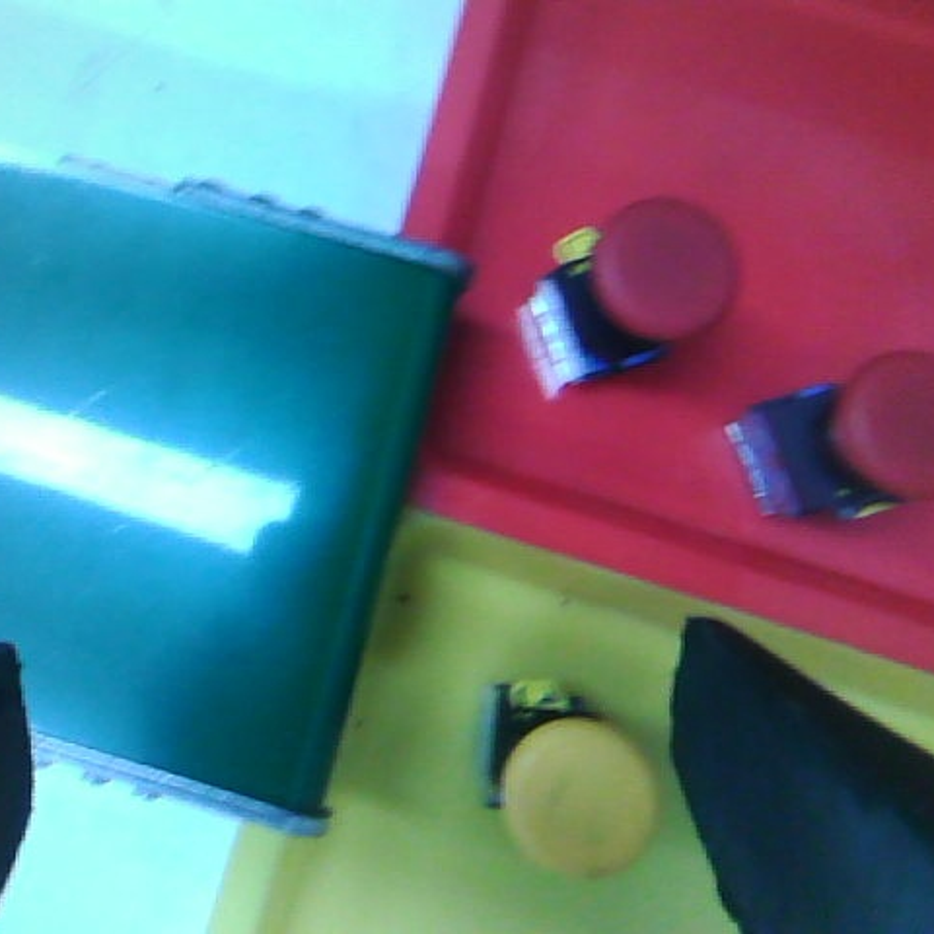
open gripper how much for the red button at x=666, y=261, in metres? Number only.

0.036

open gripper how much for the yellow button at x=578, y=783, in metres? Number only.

0.037

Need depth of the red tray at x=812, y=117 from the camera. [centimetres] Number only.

33.4

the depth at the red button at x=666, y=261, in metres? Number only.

0.246

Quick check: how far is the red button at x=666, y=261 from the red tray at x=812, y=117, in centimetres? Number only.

13.5

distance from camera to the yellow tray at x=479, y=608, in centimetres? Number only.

31.4

